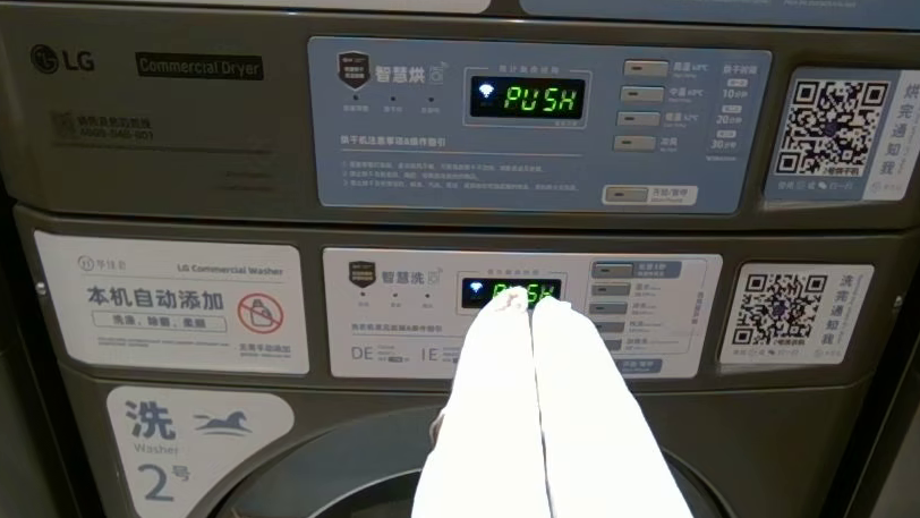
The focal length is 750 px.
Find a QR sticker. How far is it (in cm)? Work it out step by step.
Pixel: (836, 108)
Edge pixels: (831, 176), (833, 79)
Apparent size = √((833 − 831)² + (176 − 79)²) = 97 px
True size ≈ 6.1 cm
Depth = focal length × true size ÷ apparent size = 750 × 6.1 ÷ 97 = 47.2 cm
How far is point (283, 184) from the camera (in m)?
0.475
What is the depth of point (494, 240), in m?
0.501
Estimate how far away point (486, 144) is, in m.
0.463
